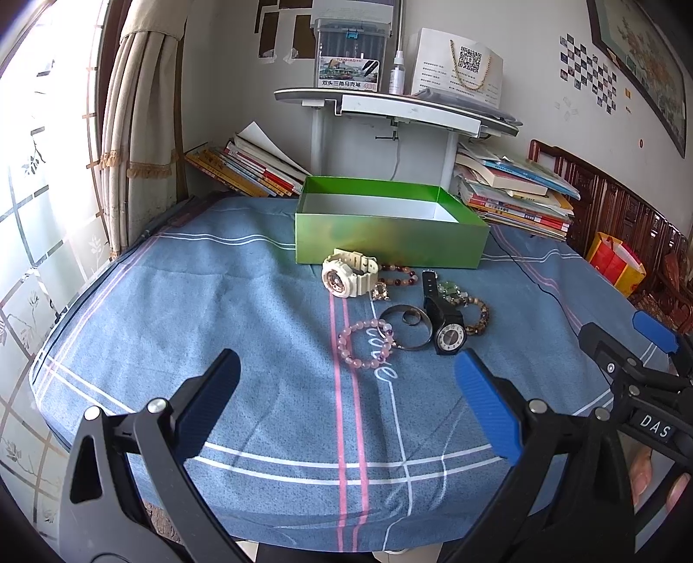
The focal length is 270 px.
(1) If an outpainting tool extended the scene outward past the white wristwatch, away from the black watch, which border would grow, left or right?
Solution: left
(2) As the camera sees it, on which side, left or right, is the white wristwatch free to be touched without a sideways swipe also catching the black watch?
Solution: left
